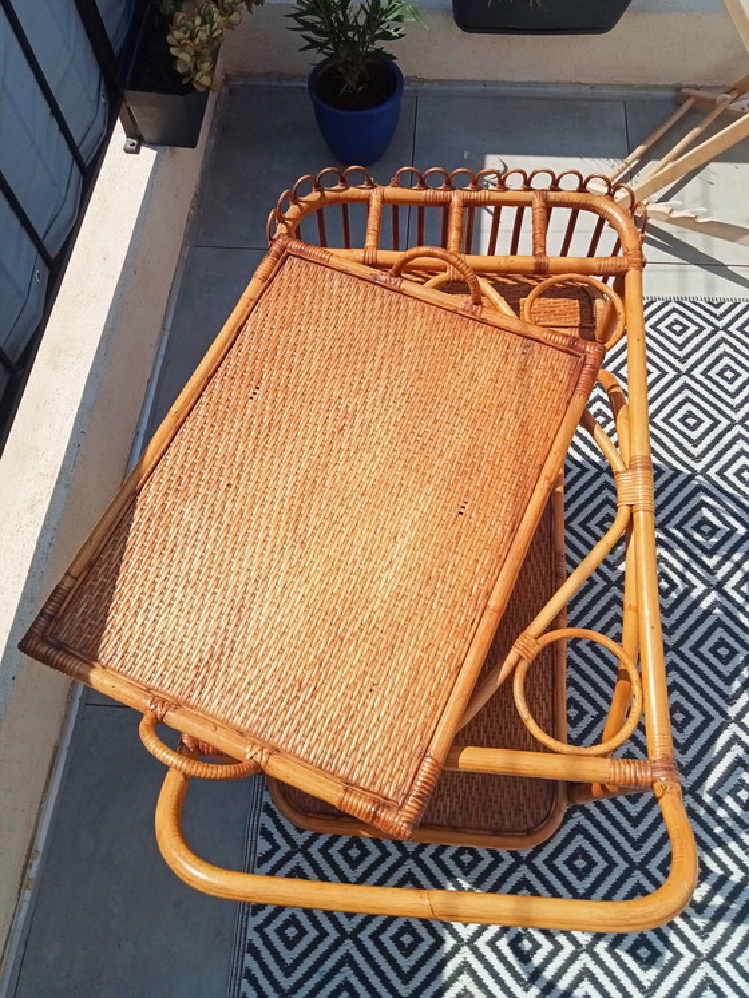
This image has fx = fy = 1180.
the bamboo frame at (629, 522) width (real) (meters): 0.5
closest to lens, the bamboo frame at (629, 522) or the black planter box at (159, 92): bamboo frame
